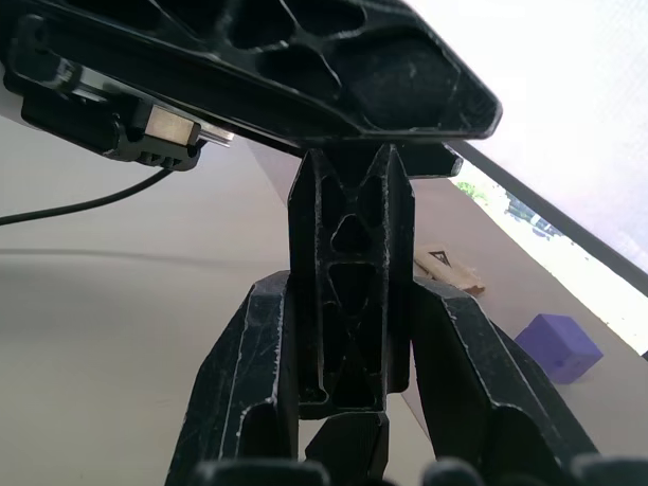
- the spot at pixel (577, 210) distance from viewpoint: 68.5 cm
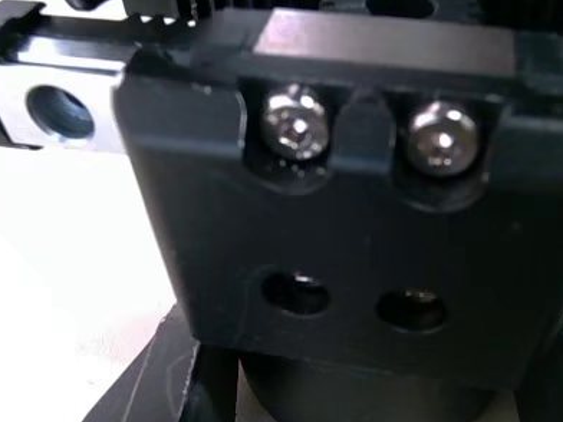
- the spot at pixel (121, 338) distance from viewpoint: 10.3 cm
